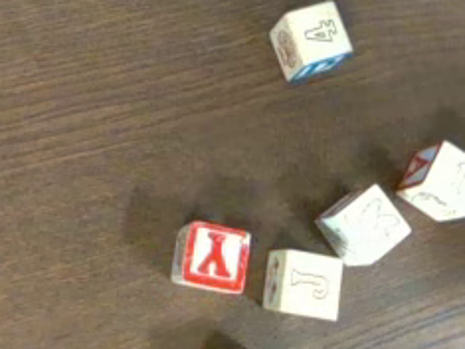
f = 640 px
Turn this picture upside down. Is the red-faced cube at (x=214, y=246) then on the right or left of the blue-marked cube at (x=305, y=36)?
right

Sliding the blue-marked cube at (x=305, y=36) straight sideways in the image until it meets the red-faced cube at (x=214, y=246), which direction would it travel: right or left?
left

